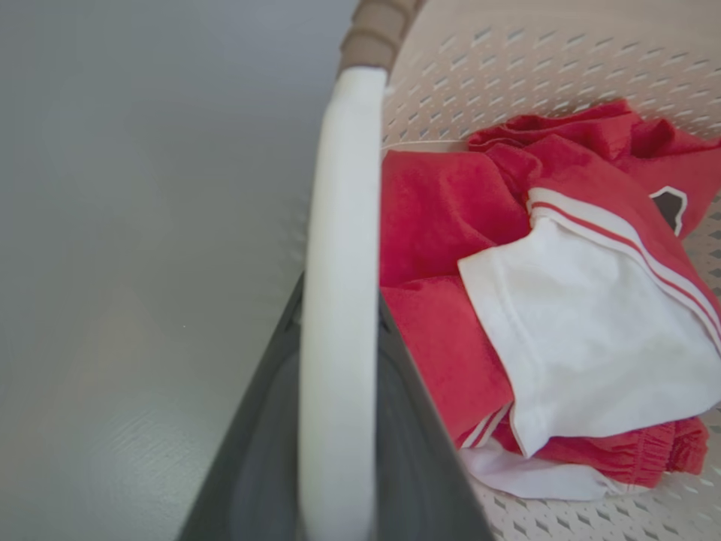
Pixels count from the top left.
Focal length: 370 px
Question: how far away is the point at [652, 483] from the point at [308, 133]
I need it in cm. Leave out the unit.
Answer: 26.3

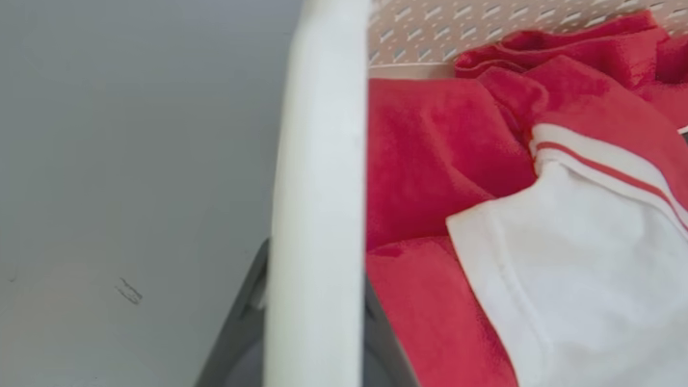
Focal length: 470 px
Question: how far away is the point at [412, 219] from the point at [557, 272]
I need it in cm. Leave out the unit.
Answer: 4.8

